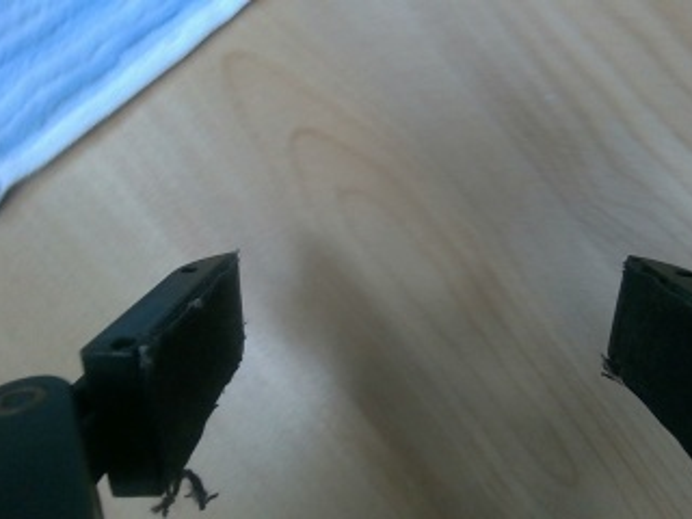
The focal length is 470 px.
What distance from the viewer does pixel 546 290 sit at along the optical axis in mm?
130

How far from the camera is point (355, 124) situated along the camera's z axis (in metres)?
0.134

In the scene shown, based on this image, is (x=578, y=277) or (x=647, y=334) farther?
(x=578, y=277)

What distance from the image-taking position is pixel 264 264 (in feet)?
0.447

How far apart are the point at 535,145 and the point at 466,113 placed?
2.2 cm

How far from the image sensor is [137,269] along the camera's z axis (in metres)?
0.139

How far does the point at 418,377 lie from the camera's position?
132 mm

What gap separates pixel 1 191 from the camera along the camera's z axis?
0.466 feet

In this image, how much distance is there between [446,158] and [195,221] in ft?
0.242

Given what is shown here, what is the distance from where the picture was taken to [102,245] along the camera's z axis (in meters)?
0.140

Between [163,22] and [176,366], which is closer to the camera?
[176,366]

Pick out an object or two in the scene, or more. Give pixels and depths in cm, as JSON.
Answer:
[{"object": "blue striped towel", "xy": [40, 65], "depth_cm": 14.1}]

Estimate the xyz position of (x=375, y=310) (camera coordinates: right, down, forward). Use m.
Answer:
(0.009, 0.014, 0.134)

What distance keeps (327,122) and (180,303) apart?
78 millimetres

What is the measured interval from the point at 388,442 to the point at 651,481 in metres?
0.076

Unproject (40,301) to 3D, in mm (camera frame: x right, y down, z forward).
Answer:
(-88, 12, 141)

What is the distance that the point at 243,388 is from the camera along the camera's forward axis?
0.136 m
